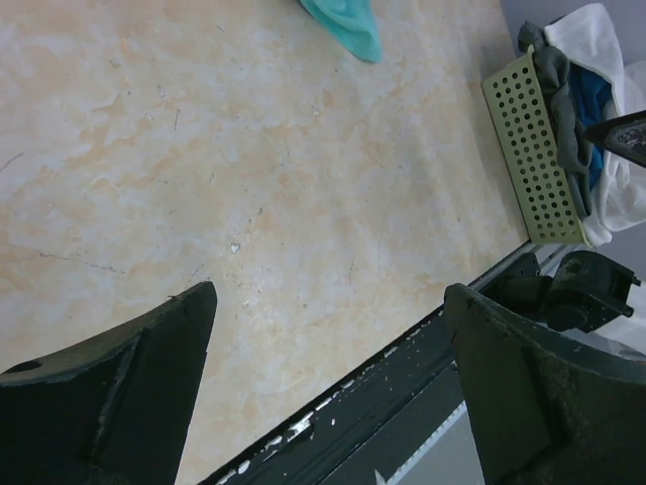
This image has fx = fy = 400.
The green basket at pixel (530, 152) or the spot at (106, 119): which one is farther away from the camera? The green basket at pixel (530, 152)
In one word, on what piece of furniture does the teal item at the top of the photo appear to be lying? Table
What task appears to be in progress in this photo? Gathering fabric items into a basket
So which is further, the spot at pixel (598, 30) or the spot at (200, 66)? The spot at pixel (598, 30)
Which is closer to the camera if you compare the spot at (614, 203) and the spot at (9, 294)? The spot at (9, 294)
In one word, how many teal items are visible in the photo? One
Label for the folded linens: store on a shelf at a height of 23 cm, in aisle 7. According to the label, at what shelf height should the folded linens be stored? 23 cm
